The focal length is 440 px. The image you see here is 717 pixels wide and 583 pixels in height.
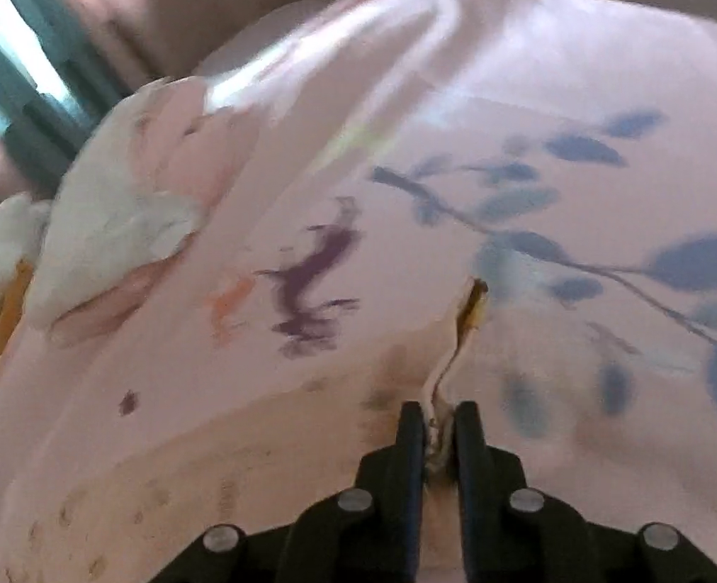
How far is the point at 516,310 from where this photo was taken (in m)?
0.170

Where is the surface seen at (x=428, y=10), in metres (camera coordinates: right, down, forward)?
(0.061, -0.305, 0.395)

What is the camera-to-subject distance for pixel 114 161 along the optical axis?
0.330 meters

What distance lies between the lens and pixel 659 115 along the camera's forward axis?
0.192 m

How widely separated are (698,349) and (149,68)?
1.237 meters

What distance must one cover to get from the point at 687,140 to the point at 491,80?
17.7cm

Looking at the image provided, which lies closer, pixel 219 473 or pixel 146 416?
pixel 219 473

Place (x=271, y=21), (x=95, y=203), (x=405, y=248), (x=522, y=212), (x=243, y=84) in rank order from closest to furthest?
(x=522, y=212)
(x=405, y=248)
(x=95, y=203)
(x=243, y=84)
(x=271, y=21)

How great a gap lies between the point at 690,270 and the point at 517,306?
75mm

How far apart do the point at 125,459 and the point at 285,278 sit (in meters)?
0.181

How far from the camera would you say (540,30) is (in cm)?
32.5

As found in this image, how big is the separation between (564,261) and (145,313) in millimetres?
326

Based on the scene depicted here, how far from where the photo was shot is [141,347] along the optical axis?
33.4 centimetres

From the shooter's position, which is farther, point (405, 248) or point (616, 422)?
point (405, 248)

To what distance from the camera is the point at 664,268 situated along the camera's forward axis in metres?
0.142

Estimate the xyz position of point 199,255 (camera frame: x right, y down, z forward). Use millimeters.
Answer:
(-134, -30, 346)

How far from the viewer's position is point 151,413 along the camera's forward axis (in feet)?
0.927

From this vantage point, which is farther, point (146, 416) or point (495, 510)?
point (146, 416)

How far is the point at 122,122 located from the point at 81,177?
7.1cm

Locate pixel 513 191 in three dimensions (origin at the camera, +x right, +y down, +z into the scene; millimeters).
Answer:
(81, -54, 216)

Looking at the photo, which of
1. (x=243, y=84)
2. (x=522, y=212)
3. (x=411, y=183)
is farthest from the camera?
(x=243, y=84)

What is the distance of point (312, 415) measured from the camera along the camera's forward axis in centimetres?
19.5

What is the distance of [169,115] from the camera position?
0.373 meters
